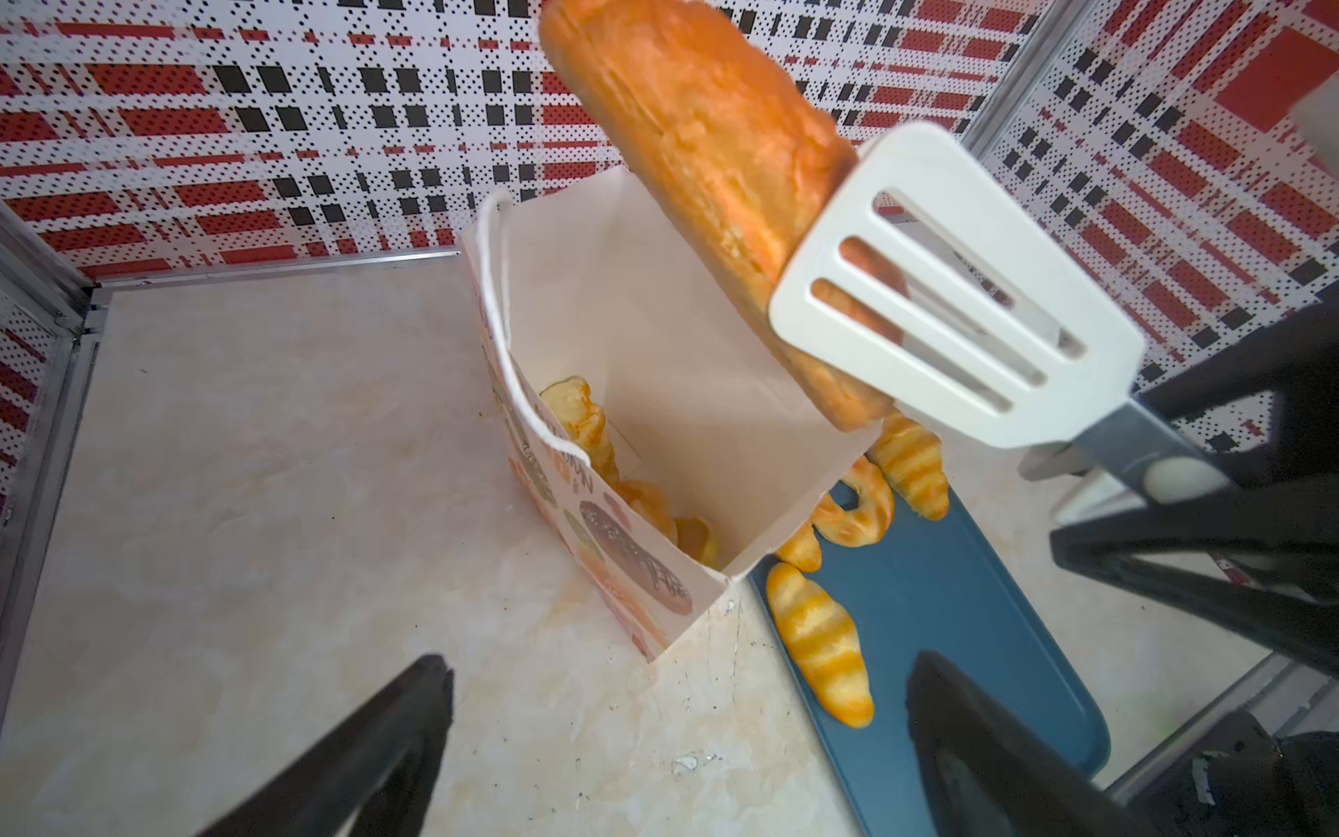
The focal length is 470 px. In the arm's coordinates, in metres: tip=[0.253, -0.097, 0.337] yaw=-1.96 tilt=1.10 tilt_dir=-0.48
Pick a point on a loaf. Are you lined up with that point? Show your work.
Loaf: at (741, 161)
Spot straight below the gripper: (603, 753)
Error right in the image ≈ 0.006 m
Error up in the image ≈ 0.092 m
Image right, in the arm's axes = (cos(yaw), sin(yaw)) = (cos(-1.96), sin(-1.96)) = (-0.379, -0.925)
Image up, in the arm's axes = (-sin(yaw), cos(yaw)) = (0.925, -0.379)
Move = error right × image right + error up × image up = 0.006 × (-0.379, -0.925) + 0.092 × (0.925, -0.379) = (0.083, -0.040) m
New position = tip + move = (0.253, -0.097) + (0.083, -0.040) = (0.336, -0.137) m
Distance to move = √(0.083² + (-0.040)²) = 0.092 m
Lined up (within 0.02 m)? 0.092 ≥ 0.02, so no
